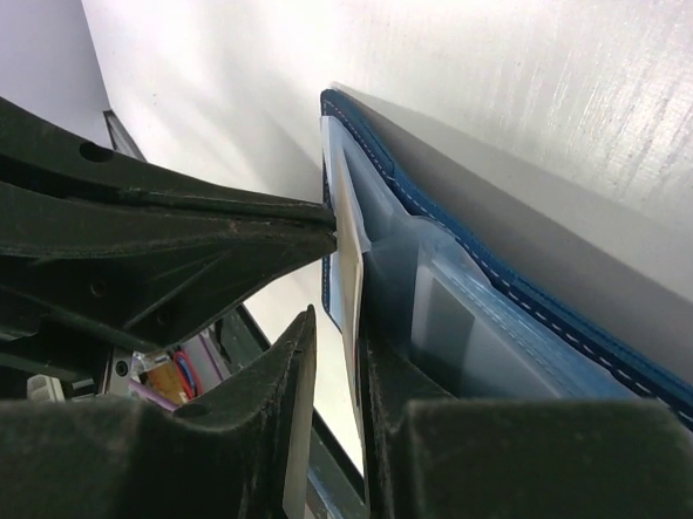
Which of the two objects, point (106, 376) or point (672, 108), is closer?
point (672, 108)

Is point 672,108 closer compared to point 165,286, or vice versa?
point 672,108

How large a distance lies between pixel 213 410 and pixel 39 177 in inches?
4.00

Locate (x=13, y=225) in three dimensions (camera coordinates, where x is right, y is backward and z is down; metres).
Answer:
(-0.087, -0.120, -0.009)

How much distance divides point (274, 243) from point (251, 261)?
1.4 centimetres

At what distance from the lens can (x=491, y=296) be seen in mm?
98

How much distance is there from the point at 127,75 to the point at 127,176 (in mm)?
356

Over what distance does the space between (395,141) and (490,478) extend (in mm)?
117

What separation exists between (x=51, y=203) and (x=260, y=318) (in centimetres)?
20.5

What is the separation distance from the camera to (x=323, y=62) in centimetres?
15.5

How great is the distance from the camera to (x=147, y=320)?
17.2cm

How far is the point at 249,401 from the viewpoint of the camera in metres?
0.079

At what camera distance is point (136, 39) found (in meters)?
0.360

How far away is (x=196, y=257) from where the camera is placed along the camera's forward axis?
158 millimetres

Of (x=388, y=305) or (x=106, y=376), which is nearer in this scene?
(x=388, y=305)

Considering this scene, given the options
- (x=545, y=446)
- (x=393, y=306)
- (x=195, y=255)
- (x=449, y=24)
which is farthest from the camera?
(x=195, y=255)

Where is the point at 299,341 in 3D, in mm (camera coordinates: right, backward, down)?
(-12, -114, 20)

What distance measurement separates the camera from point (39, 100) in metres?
0.591

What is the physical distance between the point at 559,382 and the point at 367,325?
5.5cm

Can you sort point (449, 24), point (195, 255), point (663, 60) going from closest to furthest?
1. point (663, 60)
2. point (449, 24)
3. point (195, 255)

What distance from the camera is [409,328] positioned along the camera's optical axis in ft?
0.410

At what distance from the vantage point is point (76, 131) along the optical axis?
63.9cm

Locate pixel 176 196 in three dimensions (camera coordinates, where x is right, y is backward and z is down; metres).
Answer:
(-0.054, -0.147, -0.020)
